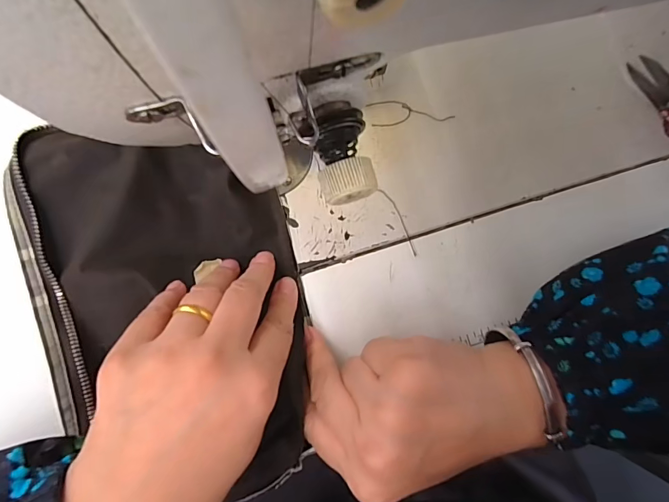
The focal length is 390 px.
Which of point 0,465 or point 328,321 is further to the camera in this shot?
point 328,321

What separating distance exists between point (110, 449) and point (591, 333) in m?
0.230

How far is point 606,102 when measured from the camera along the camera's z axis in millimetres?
270

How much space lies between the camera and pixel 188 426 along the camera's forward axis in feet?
0.559

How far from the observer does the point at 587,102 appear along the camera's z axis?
27.2 centimetres

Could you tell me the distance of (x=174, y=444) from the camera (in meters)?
0.169

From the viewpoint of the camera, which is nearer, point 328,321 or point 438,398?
point 438,398

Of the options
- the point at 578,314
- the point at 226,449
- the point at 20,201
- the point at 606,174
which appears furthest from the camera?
the point at 606,174

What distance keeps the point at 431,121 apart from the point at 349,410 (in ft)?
0.636

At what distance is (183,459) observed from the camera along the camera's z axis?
0.170m

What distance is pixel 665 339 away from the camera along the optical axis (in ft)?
0.582

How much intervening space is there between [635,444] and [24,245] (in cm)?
34.6

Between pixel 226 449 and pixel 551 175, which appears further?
pixel 551 175

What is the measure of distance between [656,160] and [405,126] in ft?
0.578

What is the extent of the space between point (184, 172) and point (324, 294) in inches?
4.66

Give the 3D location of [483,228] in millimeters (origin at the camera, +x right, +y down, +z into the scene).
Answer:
(101, -15, 266)

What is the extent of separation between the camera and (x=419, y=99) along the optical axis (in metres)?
0.271

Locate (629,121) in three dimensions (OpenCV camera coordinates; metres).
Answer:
(0.203, -0.089, 0.267)

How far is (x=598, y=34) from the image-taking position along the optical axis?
0.273m

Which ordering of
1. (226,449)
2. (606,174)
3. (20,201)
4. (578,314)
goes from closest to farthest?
(226,449)
(578,314)
(20,201)
(606,174)

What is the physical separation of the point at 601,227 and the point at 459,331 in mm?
119

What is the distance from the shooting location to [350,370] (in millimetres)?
211

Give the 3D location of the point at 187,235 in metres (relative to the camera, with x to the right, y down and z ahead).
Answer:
(-0.093, -0.010, 0.253)
